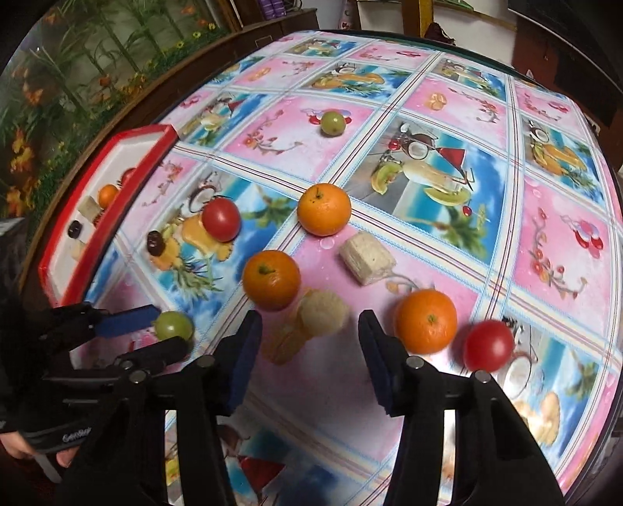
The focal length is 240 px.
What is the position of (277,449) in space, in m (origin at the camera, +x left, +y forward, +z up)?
(0.020, 0.113, -0.120)

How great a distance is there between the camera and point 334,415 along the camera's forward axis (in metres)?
0.119

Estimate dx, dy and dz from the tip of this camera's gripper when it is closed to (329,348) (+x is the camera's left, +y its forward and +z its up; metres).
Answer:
(-0.011, 0.008, -0.019)

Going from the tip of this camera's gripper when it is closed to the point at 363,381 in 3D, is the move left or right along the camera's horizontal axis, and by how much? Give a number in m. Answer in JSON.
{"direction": "right", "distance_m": 0.031}

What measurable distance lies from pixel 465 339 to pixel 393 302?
5.4 cm

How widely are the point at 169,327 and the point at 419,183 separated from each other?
216mm

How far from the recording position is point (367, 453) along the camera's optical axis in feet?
0.338

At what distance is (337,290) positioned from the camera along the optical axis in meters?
0.151

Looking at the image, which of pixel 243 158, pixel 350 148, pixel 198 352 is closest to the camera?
pixel 198 352

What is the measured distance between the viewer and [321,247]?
16.6 cm

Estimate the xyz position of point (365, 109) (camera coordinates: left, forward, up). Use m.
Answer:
(-0.063, 0.224, 0.162)

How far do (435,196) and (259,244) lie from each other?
142 mm

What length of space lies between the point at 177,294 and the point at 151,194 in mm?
158

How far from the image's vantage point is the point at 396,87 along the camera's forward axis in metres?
0.238

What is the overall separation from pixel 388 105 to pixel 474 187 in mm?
137

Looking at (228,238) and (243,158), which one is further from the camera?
(243,158)

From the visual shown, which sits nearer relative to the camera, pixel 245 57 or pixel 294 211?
pixel 294 211

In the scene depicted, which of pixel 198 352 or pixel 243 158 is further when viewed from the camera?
pixel 243 158

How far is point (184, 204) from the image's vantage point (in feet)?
0.716

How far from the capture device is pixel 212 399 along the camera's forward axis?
0.064 m

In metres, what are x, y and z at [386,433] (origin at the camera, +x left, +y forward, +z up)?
(-0.045, 0.107, -0.103)

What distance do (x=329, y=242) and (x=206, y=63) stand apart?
4.319 feet

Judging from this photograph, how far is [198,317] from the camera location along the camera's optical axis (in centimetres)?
16.3

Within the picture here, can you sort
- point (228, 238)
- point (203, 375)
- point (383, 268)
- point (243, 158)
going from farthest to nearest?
point (243, 158) > point (228, 238) > point (383, 268) > point (203, 375)

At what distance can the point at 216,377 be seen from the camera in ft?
0.233

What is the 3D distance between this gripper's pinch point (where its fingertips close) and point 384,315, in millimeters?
46

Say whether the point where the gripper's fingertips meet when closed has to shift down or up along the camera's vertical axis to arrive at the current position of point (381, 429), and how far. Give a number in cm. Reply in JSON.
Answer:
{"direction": "down", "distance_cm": 6.4}
